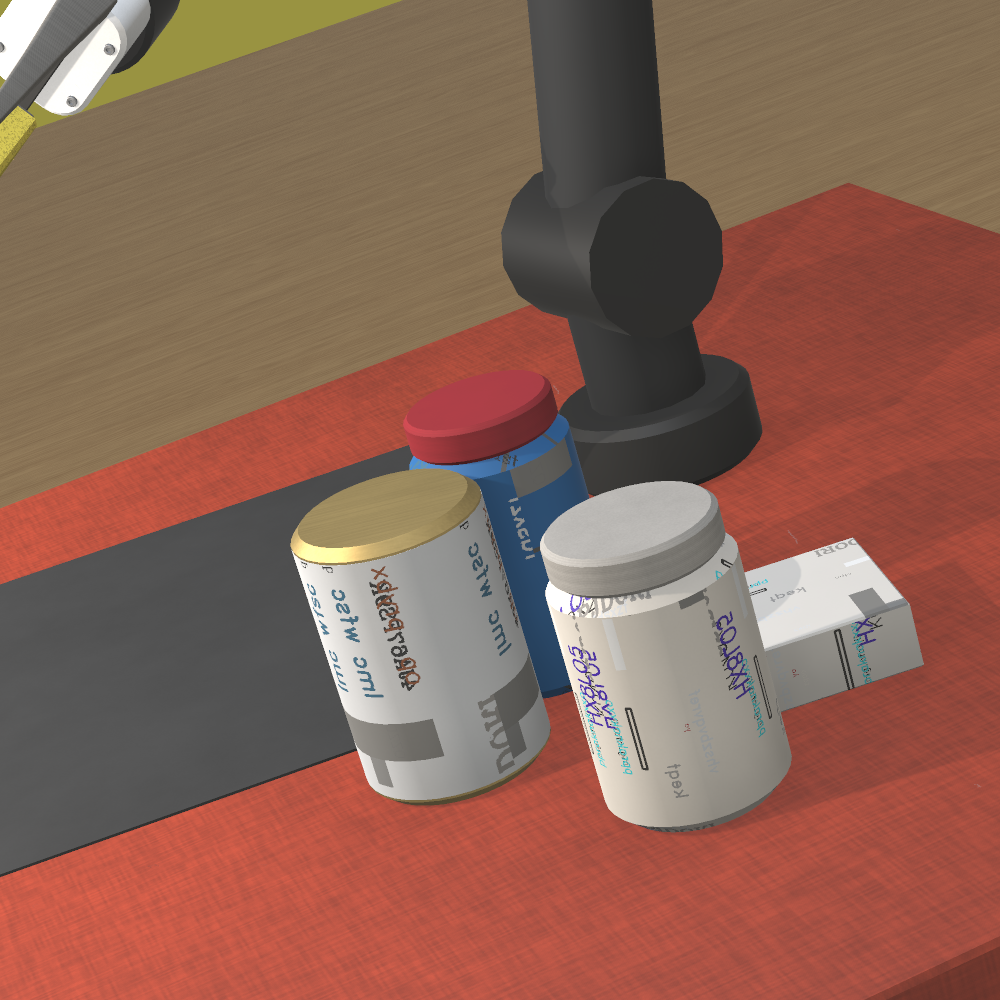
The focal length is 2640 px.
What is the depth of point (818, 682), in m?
0.990
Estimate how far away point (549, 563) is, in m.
0.907
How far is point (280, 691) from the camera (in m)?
1.128
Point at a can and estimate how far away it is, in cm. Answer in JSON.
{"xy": [422, 636], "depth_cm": 96.6}
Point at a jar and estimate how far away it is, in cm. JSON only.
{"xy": [665, 656], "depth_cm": 89.7}
